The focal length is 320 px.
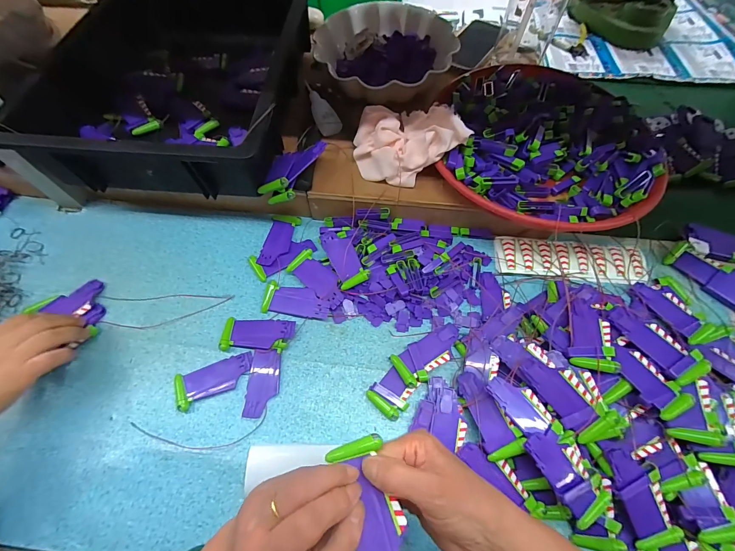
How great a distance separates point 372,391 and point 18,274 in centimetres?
51.3

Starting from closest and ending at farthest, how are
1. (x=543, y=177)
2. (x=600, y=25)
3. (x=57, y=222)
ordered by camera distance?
(x=543, y=177) → (x=57, y=222) → (x=600, y=25)

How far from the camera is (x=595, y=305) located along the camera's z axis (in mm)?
396

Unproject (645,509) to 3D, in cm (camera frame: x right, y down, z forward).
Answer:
(26.4, 22.2, 30.6)

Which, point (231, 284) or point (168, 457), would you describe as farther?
point (231, 284)

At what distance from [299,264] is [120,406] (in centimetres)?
26.4

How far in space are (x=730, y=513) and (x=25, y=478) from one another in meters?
0.697

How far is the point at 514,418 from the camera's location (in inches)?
12.70

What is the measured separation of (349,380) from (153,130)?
45.3cm

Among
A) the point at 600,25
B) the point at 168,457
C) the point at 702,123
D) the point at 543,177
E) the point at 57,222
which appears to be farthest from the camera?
the point at 600,25

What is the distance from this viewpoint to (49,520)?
0.324 m

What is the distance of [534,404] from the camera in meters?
0.330

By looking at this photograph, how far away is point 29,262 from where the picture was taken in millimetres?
454

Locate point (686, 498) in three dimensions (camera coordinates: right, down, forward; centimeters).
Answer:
(30.1, 21.1, 30.5)

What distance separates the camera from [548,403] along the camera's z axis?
1.088 ft

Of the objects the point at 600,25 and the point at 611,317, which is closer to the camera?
the point at 611,317

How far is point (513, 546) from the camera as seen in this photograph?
21.4 centimetres

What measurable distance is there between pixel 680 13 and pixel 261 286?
3.845 ft

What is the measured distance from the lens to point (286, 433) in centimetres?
36.1

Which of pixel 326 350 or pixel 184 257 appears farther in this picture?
pixel 184 257

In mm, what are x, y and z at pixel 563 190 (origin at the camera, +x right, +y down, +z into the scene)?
(260, -113, 428)

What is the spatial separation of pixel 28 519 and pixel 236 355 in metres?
0.245

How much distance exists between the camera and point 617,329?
1.206 ft
